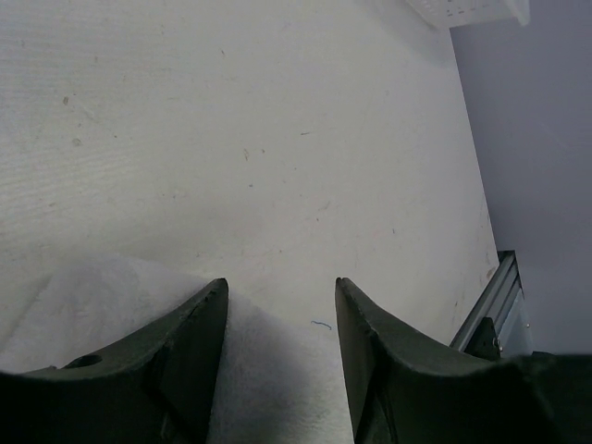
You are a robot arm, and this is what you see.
Distance of the cloth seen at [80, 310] from the gripper fingertips (millimetres)? Answer in JSON. Answer: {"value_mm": 87}
